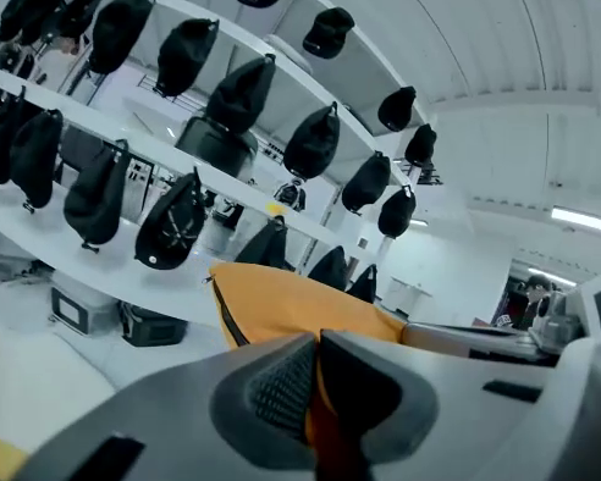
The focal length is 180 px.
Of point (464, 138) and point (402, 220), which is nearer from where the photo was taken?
point (402, 220)

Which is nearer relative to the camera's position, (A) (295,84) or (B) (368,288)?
(A) (295,84)

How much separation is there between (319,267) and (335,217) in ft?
2.35

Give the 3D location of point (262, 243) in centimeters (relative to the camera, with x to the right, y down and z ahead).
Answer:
(-10.6, 0.8, 50.4)

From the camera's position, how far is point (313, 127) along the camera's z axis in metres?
0.48

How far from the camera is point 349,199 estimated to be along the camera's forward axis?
0.65 metres

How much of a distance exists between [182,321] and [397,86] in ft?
5.07

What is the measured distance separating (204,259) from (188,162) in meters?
0.64

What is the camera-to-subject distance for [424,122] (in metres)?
0.78

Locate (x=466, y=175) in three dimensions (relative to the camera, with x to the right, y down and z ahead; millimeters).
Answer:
(2431, -998, 2049)

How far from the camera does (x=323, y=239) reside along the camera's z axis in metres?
0.65

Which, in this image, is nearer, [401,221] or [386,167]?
[386,167]

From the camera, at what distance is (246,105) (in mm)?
383

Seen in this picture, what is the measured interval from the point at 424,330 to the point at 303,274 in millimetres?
1228

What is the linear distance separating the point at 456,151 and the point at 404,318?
349.0 cm

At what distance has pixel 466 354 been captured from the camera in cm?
7.8

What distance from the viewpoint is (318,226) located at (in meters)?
0.63

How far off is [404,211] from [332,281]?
457 mm

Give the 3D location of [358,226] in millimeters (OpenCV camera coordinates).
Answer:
(420, -104, 1291)

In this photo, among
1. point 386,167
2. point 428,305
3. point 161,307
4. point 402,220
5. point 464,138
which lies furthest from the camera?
point 428,305

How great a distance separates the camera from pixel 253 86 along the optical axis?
0.37 m

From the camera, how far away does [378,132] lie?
3.651 feet

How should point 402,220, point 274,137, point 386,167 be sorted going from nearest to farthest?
point 386,167 < point 402,220 < point 274,137
